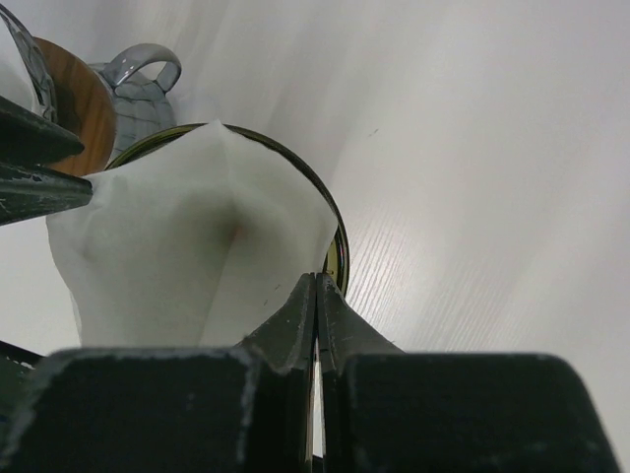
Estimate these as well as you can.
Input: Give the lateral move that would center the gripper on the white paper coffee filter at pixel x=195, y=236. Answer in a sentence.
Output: Relative to the jaws, the side-to-side position of the white paper coffee filter at pixel x=195, y=236 is 5.4cm left.
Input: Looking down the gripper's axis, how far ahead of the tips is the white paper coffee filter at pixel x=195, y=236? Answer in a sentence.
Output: Counting only the direction the gripper points, the white paper coffee filter at pixel x=195, y=236 is ahead of the jaw tips by 2.7cm.
